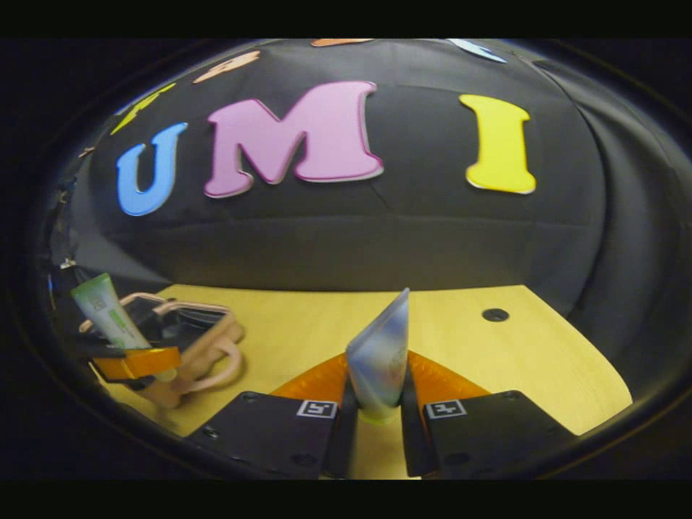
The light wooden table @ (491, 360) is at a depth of 22 cm.
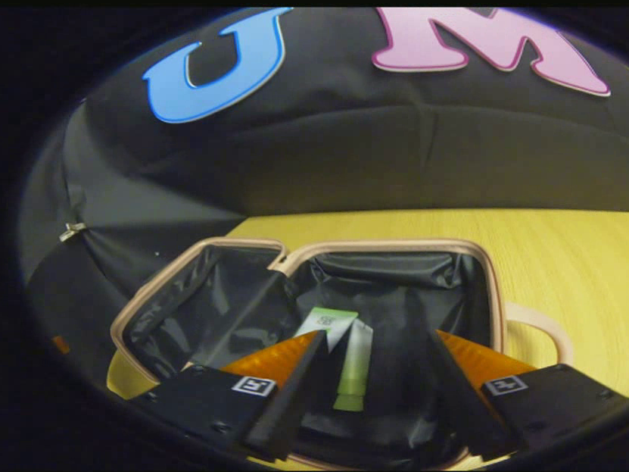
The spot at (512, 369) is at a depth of 5 cm.
